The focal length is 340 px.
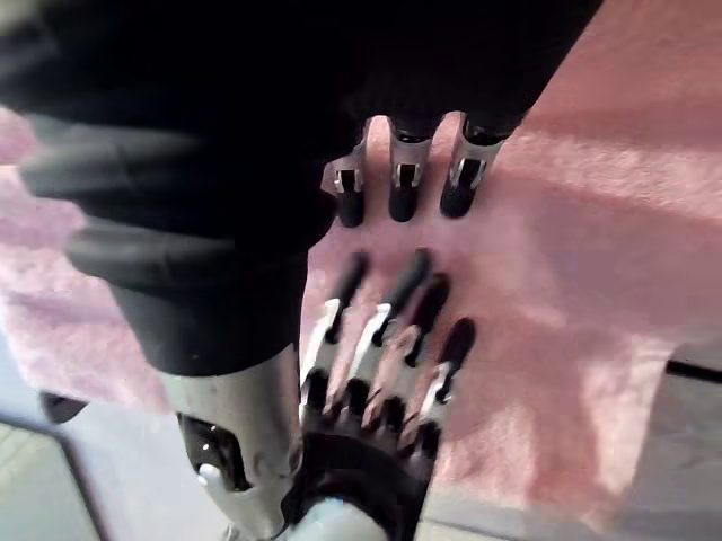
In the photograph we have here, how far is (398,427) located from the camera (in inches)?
6.90

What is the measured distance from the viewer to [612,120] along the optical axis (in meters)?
0.160

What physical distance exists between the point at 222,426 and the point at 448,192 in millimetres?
135

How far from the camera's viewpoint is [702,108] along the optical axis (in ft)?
0.496

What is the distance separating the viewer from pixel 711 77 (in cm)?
14.5

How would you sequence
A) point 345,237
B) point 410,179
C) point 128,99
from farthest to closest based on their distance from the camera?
point 345,237 → point 410,179 → point 128,99

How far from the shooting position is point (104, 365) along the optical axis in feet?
0.805

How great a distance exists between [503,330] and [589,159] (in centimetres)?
10.3

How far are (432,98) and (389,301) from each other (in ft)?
0.435

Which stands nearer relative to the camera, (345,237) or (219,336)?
(219,336)

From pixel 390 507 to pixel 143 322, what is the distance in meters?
0.138

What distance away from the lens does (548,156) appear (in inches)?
6.67

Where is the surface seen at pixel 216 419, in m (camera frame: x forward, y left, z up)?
(0.101, 0.041, -0.041)

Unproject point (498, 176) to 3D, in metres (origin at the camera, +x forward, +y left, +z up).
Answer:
(0.175, -0.075, 0.055)

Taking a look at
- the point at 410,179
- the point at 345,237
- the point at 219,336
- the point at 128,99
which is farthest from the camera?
the point at 345,237

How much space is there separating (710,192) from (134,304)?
0.247 meters

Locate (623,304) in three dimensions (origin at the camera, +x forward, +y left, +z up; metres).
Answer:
(0.193, -0.154, -0.012)

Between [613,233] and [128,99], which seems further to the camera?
[613,233]

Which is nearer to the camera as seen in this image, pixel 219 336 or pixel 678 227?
pixel 219 336

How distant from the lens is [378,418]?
17.5cm

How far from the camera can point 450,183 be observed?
0.154 m

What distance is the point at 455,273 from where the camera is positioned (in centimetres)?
20.1

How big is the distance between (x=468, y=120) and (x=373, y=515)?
0.522 ft
